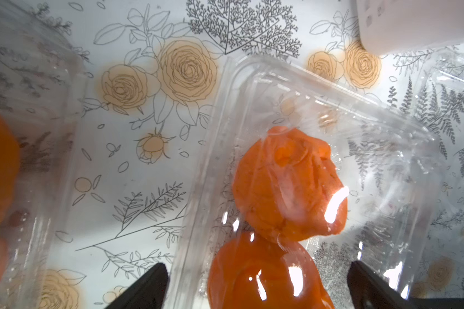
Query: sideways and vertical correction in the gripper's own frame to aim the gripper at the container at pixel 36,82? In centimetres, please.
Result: Left: 12.9 cm; up: 7.9 cm.
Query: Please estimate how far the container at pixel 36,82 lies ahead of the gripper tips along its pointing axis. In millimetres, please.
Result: 56 mm.
